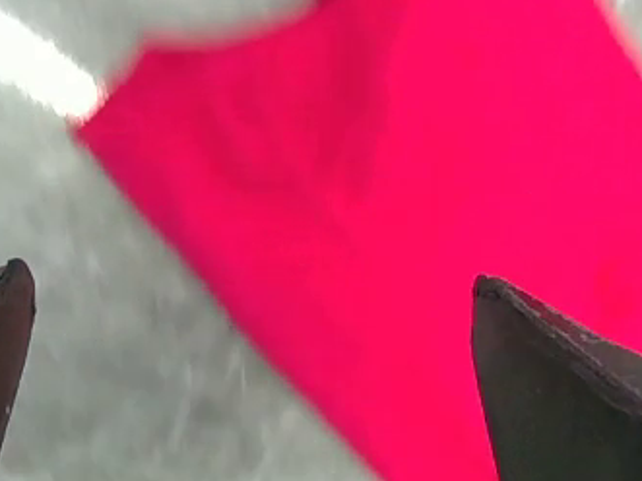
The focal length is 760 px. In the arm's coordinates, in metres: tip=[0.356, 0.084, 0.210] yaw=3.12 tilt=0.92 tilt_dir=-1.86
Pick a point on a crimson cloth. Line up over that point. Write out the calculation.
Crimson cloth: at (452, 121)
Going straight down, the gripper lands at: (125, 236)
Gap right in the image: about 0.157 m
Gap up in the image: about 0.055 m
Image right, in the arm's axes = (cos(yaw), sin(yaw)) = (cos(3.12), sin(3.12)) = (-1.000, 0.022)
Image up, in the arm's axes = (-sin(yaw), cos(yaw)) = (-0.022, -1.000)
Move = gap right * image right + gap up * image up = 0.157 * (-1.000, 0.022) + 0.055 * (-0.022, -1.000) = (-0.158, -0.052) m
Target = tip + move = (0.356, 0.084) + (-0.158, -0.052) = (0.198, 0.032) m
Distance to move = sqrt((-0.158)^2 + (-0.052)^2) = 0.166 m
Already lined up (within 0.02 m)? 0.166 >= 0.02, so no
